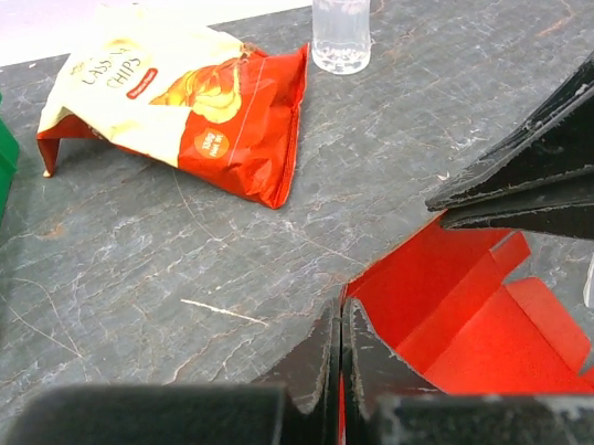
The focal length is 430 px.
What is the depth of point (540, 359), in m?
0.276
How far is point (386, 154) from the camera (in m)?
0.404
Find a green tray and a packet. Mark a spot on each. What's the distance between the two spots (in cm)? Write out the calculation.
Green tray: at (2, 144), depth ≈ 36.7 cm
Packet: at (183, 95), depth ≈ 37.9 cm
Gap across the image ≈ 15.7 cm
Depth gap = 37.9 − 36.7 = 1.2 cm
Straight-line distance = √(gap across the image² + depth gap²) = √(15.7² + 1.2²) = 15.7 cm
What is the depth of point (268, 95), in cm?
37.4
